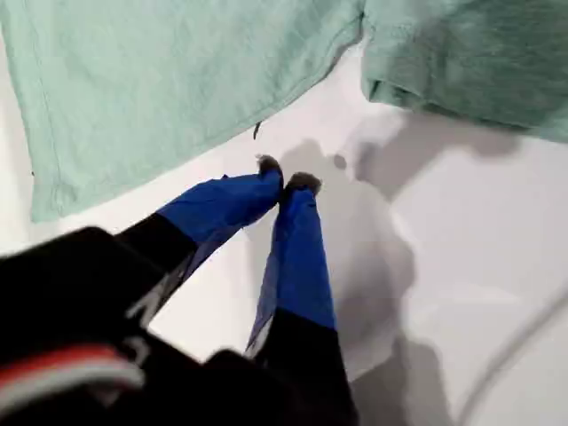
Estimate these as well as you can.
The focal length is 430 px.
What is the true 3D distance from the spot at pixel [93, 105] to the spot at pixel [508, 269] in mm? 222 mm
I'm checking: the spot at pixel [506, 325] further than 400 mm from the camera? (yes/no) no
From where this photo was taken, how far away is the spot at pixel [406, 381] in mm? 172 mm
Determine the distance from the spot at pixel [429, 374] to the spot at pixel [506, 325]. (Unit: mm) 34 mm
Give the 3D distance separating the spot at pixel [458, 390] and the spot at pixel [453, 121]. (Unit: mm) 99 mm
